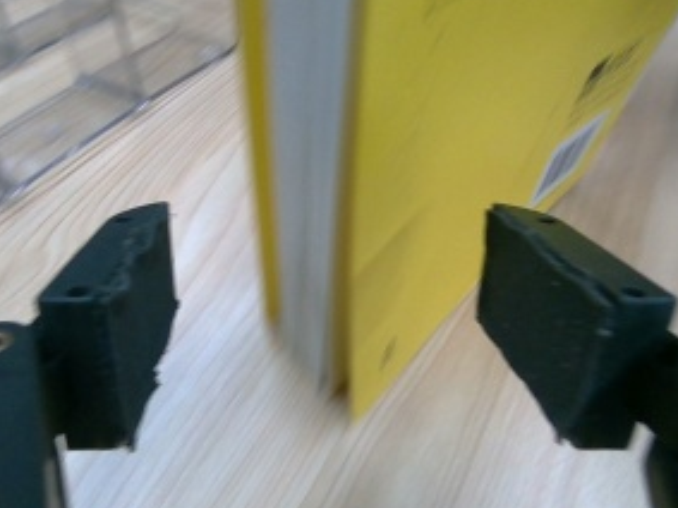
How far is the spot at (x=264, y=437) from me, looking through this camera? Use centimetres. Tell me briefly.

Seen from the camera, the spot at (x=264, y=437) lies at a depth of 15.3 centimetres.

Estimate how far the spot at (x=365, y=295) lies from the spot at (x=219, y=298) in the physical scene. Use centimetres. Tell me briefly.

Measured point to point, the spot at (x=219, y=298) and the spot at (x=365, y=295) are 7.8 centimetres apart.

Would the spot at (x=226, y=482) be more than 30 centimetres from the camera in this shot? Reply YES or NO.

NO

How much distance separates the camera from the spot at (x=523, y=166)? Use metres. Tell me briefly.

From where the picture was taken, the spot at (x=523, y=166) is about 0.167 metres away.

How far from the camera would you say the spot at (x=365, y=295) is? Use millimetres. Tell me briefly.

The spot at (x=365, y=295) appears at a camera distance of 126 millimetres.

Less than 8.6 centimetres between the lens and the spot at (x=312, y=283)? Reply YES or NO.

NO

